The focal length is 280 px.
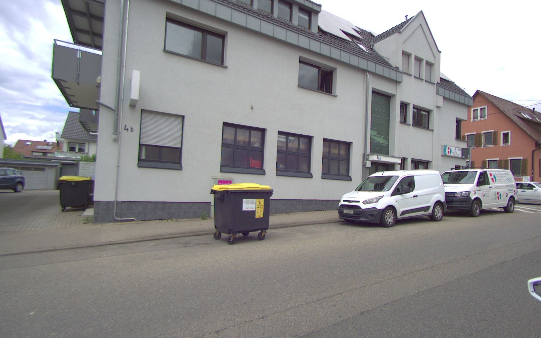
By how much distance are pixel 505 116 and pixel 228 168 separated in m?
28.7

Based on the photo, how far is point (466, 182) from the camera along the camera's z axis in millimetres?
11371

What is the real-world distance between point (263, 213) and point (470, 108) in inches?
1258

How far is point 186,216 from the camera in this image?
31.5ft

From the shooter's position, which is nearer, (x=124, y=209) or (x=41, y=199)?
(x=124, y=209)

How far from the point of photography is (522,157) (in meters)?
25.0

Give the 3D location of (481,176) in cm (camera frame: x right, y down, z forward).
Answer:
(898, 23, 1190)

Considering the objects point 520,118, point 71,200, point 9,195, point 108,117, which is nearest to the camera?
point 108,117

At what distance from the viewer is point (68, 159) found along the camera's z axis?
3481cm

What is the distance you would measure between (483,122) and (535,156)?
206 inches

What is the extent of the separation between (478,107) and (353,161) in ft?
77.8

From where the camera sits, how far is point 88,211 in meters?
9.70

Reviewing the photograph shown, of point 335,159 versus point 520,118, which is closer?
point 335,159

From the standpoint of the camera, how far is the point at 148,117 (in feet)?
30.1

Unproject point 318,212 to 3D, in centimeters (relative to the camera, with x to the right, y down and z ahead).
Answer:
(189, 162, 1134)

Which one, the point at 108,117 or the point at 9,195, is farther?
the point at 9,195

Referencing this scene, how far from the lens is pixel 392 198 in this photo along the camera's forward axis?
8853mm

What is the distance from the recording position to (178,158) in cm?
967

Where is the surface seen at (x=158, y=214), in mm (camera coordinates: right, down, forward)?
(-3797, 1381, 9205)

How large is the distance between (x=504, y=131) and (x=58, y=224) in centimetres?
3415

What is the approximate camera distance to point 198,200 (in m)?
9.88

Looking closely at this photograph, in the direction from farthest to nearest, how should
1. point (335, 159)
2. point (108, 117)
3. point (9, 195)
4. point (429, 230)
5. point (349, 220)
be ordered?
point (9, 195), point (335, 159), point (349, 220), point (108, 117), point (429, 230)

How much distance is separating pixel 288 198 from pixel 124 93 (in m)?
7.07
